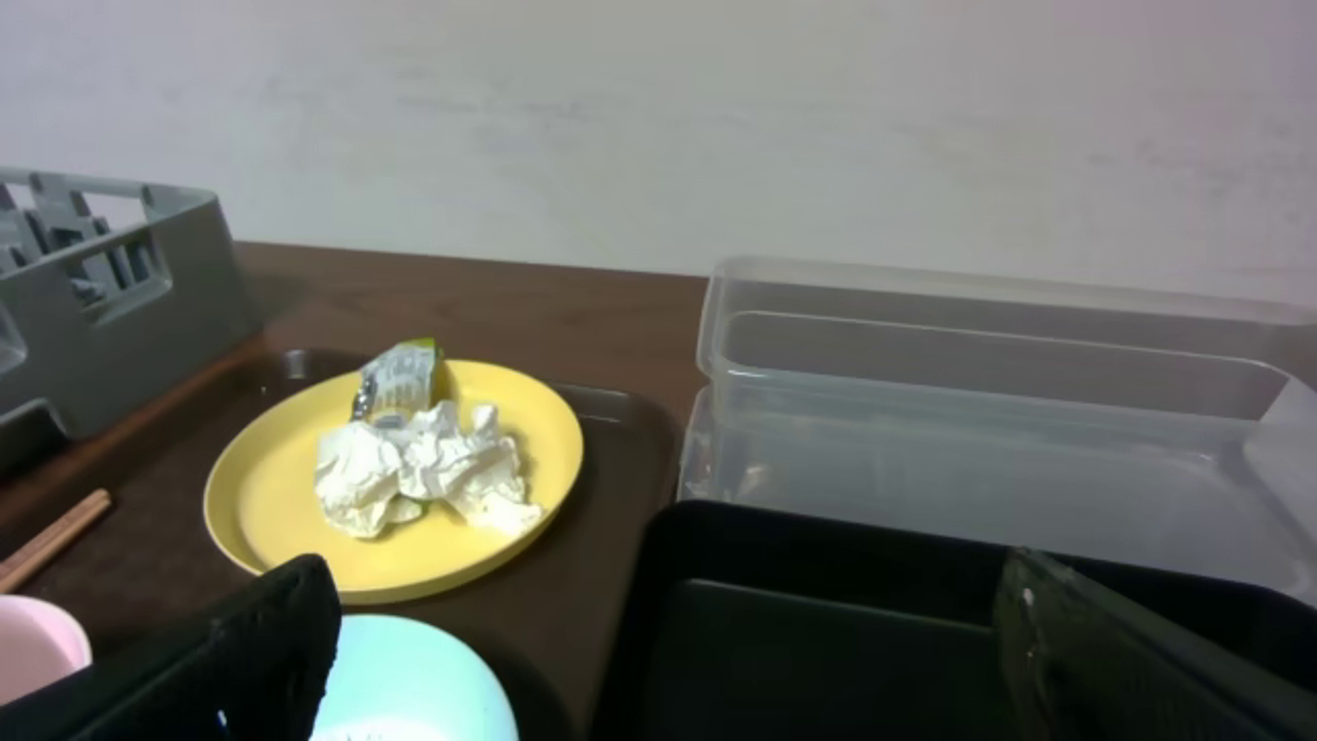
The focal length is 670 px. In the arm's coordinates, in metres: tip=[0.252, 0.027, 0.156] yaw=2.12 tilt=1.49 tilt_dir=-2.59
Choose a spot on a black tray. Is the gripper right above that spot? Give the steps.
Black tray: at (807, 630)
Spot straight below the gripper: below the image
Gap right in the image ≈ 0.068 m
Gap up in the image ≈ 0.131 m
Image right, in the arm's axes = (cos(yaw), sin(yaw)) = (cos(2.12), sin(2.12)) = (-0.522, 0.853)
Image up, in the arm's axes = (-sin(yaw), cos(yaw)) = (-0.853, -0.522)
Move = gap right × image right + gap up × image up = 0.068 × (-0.522, 0.853) + 0.131 × (-0.853, -0.522) = (-0.147, -0.010) m
New position = tip + move = (0.252, 0.027) + (-0.147, -0.010) = (0.105, 0.017) m
Distance to move = √((-0.147)² + (-0.010)²) = 0.147 m
Lined up (within 0.02 m)? 0.147 ≥ 0.02, so no
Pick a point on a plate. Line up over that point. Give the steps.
Plate: at (433, 552)
Spot straight below the gripper: below the image
Gap right in the image ≈ -0.103 m
Gap up in the image ≈ 0.164 m
Image right, in the arm's axes = (cos(yaw), sin(yaw)) = (cos(2.12), sin(2.12)) = (-0.522, 0.853)
Image up, in the arm's axes = (-sin(yaw), cos(yaw)) = (-0.853, -0.522)
Move = gap right × image right + gap up × image up = -0.103 × (-0.522, 0.853) + 0.164 × (-0.853, -0.522) = (-0.086, -0.173) m
New position = tip + move = (0.252, 0.027) + (-0.086, -0.173) = (0.166, -0.146) m
Distance to move = √((-0.086)² + (-0.173)²) = 0.193 m
Already lined up (within 0.02 m)? 0.193 ≥ 0.02, so no
